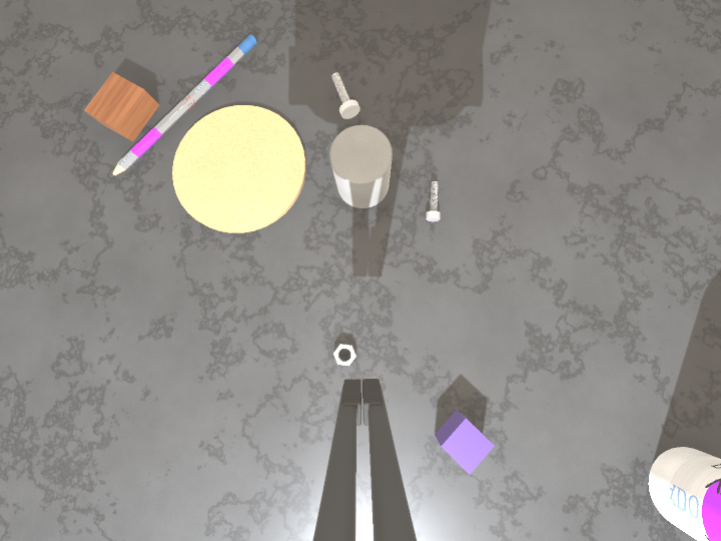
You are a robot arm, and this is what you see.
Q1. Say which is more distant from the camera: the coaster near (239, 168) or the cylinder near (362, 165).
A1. coaster

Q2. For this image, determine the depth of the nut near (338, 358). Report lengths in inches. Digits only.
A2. 8.6

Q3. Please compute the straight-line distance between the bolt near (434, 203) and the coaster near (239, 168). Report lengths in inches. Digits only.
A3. 5.5

